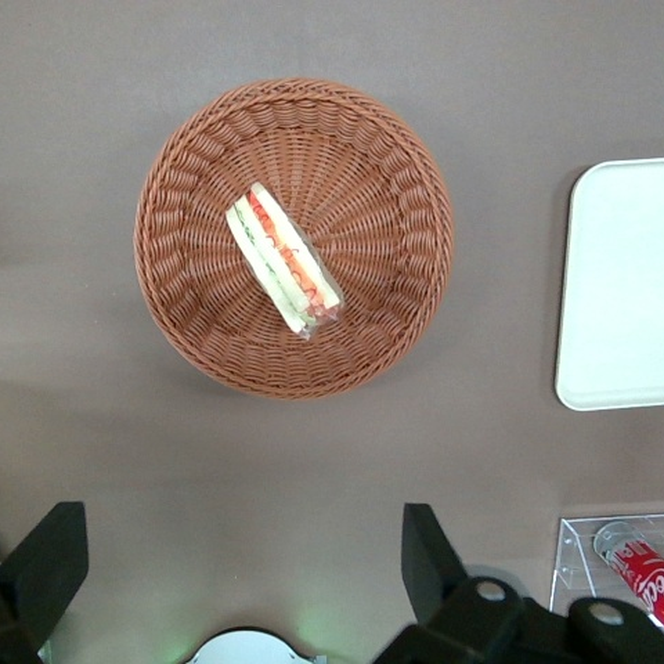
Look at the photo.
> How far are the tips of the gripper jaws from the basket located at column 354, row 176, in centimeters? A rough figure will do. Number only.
41
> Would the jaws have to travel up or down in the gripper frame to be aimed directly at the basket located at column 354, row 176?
up
